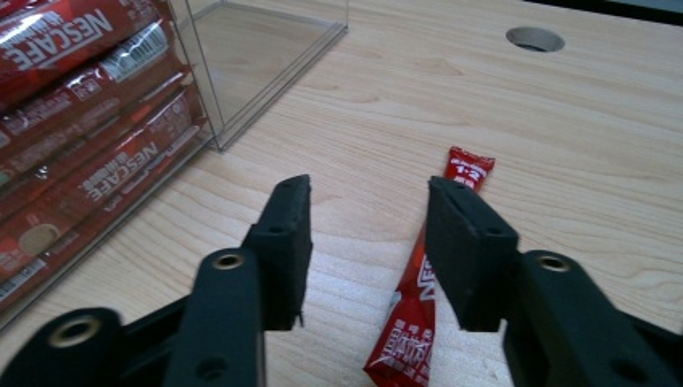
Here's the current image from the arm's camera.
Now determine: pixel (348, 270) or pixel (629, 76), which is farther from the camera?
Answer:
pixel (629, 76)
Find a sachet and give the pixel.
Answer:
(427, 307)
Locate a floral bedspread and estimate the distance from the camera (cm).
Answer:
Not in view
